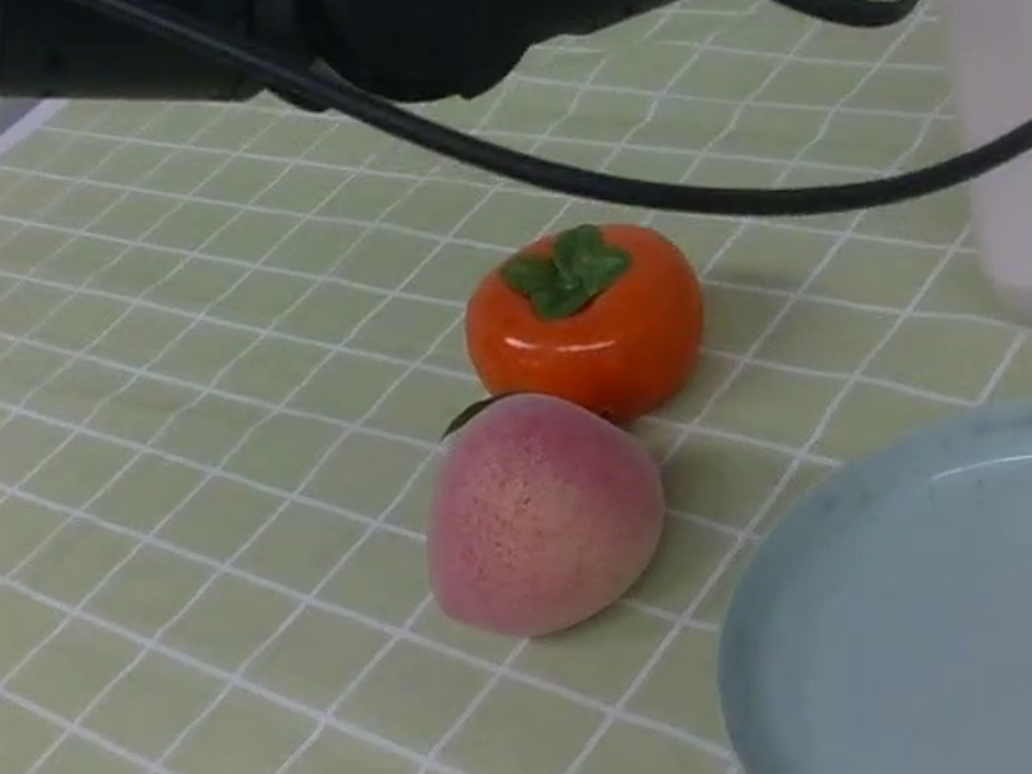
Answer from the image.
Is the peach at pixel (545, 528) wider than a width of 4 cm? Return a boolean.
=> true
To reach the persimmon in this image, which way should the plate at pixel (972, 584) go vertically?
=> up
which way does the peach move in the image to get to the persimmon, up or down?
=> up
